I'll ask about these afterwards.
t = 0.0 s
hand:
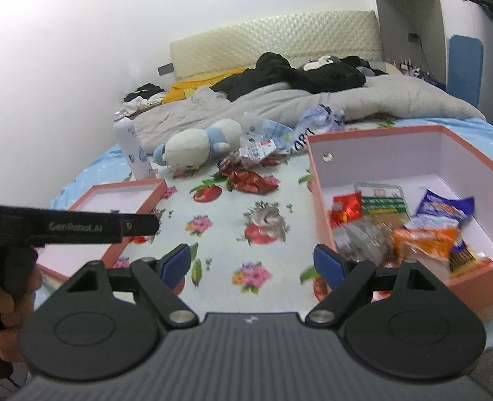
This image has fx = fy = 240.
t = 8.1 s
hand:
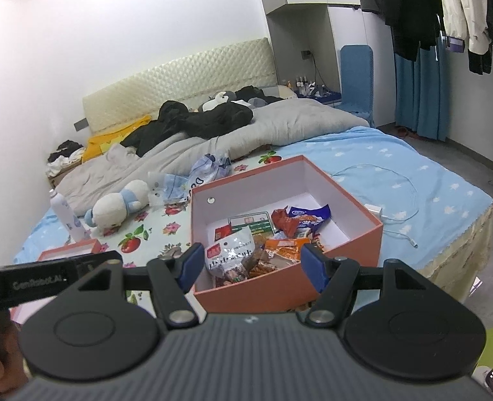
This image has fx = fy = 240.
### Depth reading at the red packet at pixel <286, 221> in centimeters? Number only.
51

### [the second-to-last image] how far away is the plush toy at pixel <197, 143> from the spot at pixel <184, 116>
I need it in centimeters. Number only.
52

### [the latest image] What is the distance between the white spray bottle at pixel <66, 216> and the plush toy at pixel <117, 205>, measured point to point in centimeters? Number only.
18

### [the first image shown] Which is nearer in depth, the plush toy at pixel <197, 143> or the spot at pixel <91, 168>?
plush toy at pixel <197, 143>

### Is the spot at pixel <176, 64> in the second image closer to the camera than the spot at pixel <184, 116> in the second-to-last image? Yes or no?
no

